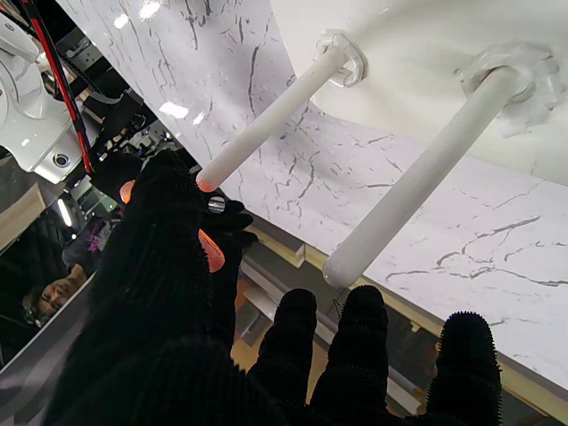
max dimension of the white rod @ 345,265 - 8.8 cm
